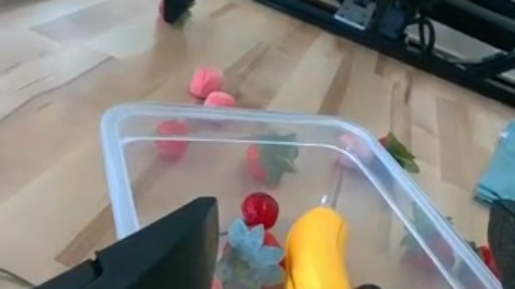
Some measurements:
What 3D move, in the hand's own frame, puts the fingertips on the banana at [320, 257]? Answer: Left 0.006 meters / down 0.093 meters / forward 0.122 meters
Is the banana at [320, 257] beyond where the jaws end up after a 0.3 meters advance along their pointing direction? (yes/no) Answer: No
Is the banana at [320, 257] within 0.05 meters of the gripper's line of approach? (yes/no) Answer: No
